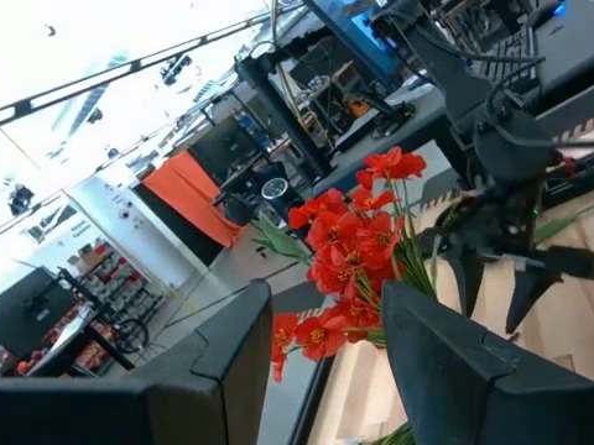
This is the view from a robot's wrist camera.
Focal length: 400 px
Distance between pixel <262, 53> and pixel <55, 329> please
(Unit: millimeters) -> Around 2826 millimeters.
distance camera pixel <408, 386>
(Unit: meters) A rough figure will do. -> Around 0.09 meters.
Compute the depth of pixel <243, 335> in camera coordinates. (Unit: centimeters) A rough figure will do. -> Around 7 centimeters.
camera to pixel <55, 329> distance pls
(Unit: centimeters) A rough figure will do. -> Around 294 centimeters.
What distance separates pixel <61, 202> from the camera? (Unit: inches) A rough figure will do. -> Around 189 inches.
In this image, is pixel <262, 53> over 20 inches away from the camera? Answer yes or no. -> Yes.
